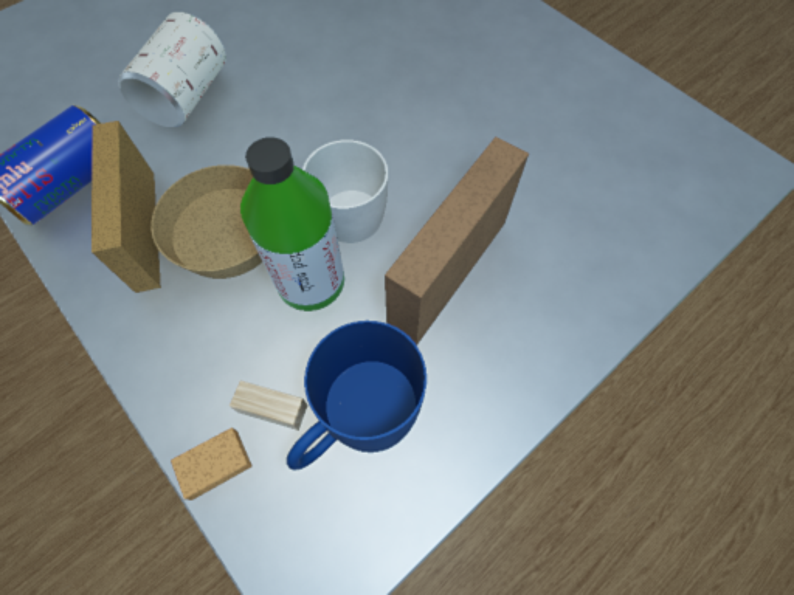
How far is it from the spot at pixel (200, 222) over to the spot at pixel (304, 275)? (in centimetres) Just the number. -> 17.1
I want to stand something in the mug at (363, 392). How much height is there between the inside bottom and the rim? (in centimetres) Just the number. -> 8.3
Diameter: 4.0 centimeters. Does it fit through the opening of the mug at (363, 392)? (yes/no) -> yes
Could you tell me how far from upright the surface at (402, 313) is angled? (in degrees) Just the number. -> 0
